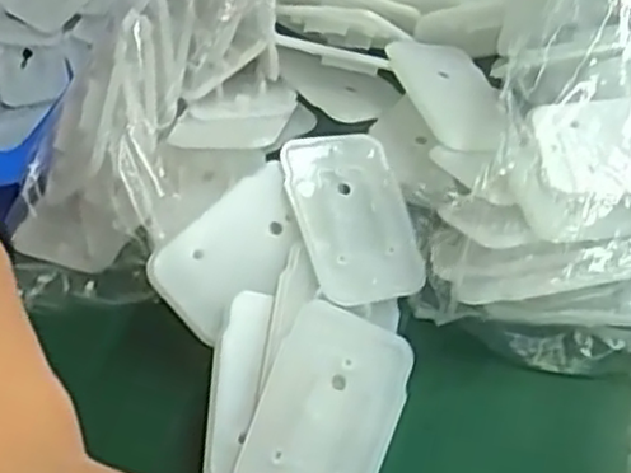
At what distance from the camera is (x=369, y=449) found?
286 mm

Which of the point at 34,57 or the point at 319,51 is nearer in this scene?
the point at 319,51

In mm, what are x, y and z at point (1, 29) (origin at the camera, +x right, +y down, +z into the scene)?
(-208, -138, 585)

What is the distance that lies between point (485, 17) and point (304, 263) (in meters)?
0.135

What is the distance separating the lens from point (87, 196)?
345mm

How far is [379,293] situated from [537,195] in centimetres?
6.7

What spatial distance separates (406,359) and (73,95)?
0.175 m

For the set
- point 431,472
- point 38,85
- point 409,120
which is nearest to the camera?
point 431,472

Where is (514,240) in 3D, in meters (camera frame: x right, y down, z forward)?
(0.069, 0.002, 0.295)

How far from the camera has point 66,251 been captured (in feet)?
1.139

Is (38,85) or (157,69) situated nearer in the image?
(157,69)

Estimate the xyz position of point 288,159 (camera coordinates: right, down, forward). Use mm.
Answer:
(-10, -29, 328)

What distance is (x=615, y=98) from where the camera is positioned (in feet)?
1.016

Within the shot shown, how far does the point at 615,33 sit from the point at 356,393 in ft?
0.568

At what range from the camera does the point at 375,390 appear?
29.3 centimetres

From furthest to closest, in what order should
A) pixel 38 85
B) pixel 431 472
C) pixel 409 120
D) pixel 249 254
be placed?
1. pixel 38 85
2. pixel 409 120
3. pixel 249 254
4. pixel 431 472

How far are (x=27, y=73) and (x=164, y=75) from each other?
10.32 inches

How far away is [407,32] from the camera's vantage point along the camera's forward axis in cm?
36.5

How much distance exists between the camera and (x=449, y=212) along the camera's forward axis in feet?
0.993

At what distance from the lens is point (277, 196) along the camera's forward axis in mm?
324

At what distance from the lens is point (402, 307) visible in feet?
1.038

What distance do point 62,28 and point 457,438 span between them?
428 millimetres

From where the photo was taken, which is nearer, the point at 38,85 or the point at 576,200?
the point at 576,200
